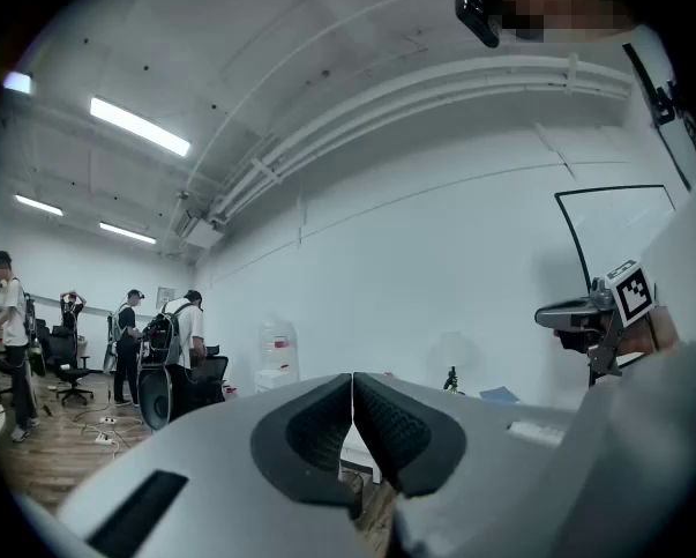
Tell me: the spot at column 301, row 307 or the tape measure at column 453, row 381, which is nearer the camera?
the tape measure at column 453, row 381

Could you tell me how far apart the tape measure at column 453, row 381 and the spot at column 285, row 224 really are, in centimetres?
220.4 cm

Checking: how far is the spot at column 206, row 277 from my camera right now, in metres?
3.433 m

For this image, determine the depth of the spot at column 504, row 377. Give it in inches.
27.8 in

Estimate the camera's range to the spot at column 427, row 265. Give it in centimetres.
110.1 cm

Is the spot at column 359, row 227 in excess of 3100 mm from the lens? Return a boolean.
false

